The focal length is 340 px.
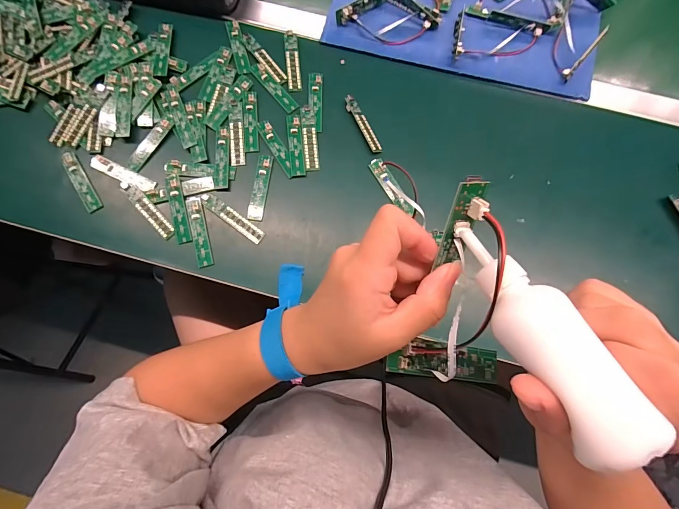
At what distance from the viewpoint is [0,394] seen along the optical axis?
3.499 feet

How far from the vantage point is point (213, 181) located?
416 millimetres

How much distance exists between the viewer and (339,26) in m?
0.462

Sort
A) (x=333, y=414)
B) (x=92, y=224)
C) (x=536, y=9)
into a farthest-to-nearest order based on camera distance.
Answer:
1. (x=536, y=9)
2. (x=92, y=224)
3. (x=333, y=414)

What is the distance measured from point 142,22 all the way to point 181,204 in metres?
0.271

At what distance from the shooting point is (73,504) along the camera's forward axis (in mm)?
187

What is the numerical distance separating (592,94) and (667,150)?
0.113 m

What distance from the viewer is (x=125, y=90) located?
428 millimetres

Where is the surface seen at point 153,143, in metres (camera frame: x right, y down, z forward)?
(-0.230, -0.138, 0.425)

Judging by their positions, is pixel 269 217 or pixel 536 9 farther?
pixel 536 9

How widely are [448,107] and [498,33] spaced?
0.437ft

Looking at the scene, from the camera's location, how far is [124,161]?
423 millimetres

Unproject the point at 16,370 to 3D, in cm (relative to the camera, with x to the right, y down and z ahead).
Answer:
(-98.0, 35.2, 104.1)

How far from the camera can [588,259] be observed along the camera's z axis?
41.0 cm

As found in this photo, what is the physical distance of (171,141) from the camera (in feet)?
1.399

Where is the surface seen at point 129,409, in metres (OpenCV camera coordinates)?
(-0.157, 0.116, 0.257)

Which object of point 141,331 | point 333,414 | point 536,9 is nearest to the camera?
point 333,414

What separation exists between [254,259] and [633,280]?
44.8cm

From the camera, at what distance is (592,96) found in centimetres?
44.6

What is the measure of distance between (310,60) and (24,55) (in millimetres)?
363

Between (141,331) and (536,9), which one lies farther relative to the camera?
(141,331)

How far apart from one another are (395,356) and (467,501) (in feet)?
0.447
